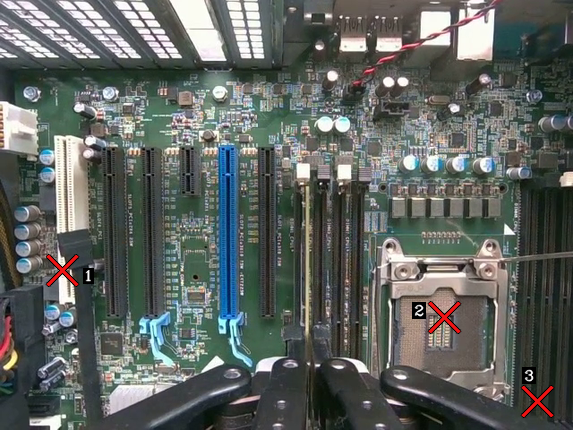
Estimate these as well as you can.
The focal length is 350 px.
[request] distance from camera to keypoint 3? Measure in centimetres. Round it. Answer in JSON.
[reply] {"value_cm": 20}
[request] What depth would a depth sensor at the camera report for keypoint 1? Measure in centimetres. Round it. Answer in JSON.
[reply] {"value_cm": 18}
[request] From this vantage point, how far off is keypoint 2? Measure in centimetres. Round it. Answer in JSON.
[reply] {"value_cm": 19}
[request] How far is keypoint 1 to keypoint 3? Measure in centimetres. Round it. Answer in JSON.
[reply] {"value_cm": 27}
